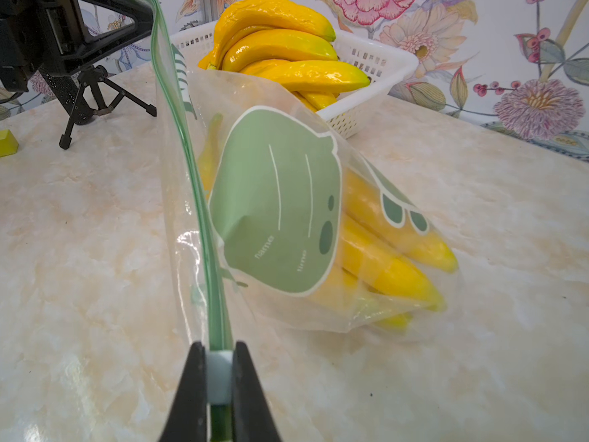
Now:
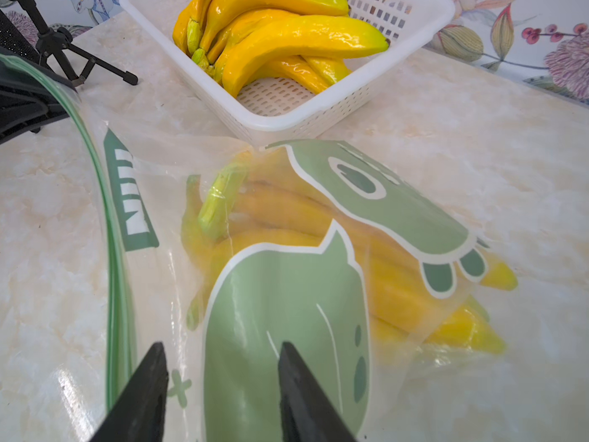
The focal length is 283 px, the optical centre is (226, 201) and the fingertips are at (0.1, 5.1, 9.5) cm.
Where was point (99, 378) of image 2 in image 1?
[119, 349]
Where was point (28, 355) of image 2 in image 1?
[51, 329]
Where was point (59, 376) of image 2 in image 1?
[81, 347]
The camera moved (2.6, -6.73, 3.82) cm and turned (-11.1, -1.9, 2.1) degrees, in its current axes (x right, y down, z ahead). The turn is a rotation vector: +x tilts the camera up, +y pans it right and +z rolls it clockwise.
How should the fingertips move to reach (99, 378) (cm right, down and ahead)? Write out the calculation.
Same point in image 1: (119, 349)
Lens distortion: small
Corrected for the turn = (119, 349) rotated by (11.1, 1.9, -2.1) degrees = (141, 287)
Parallax in y = 287 - 378 = -91 px
Pixels from centre = 287 - 201 = 86 px
Depth = (focal length · move down - pixels from centre · move ahead) / parallax = (283 · (-6.73) - 86 · 3.82) / (-91) = (-1904.59 - 328.52) / (-91) = -2233.11 / (-91) = 24.5 cm
Right of the camera ≈ -11.0 cm
Down from the camera ≈ 14.3 cm
Offset = (right, down, depth) - fingertips = (-11.0, 14.3, 24.5) - (0.1, 5.1, 9.5) = (-11.1, 9.2, 15.0) cm
Is that point where the fingertips would close? no
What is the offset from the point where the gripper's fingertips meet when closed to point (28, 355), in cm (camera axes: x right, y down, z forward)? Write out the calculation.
Same point in image 1: (51, 329)
Lens distortion: small
Corrected for the turn = (51, 329) rotated by (11.1, 1.9, -2.1) degrees = (78, 271)
Parallax in y = 271 - 355 = -84 px
Pixels from centre = 271 - 201 = 70 px
Depth = (focal length · move down - pixels from centre · move ahead) / parallax = (283 · (-6.73) - 70 · 3.82) / (-84) = (-1904.59 - 267.4) / (-84) = -2171.99 / (-84) = 25.9 cm
Right of the camera ≈ -18.1 cm
Down from the camera ≈ 13.2 cm
Offset = (right, down, depth) - fingertips = (-18.1, 13.2, 25.9) - (0.1, 5.1, 9.5) = (-18.2, 8.1, 16.4) cm
Is that point where the fingertips would close? no
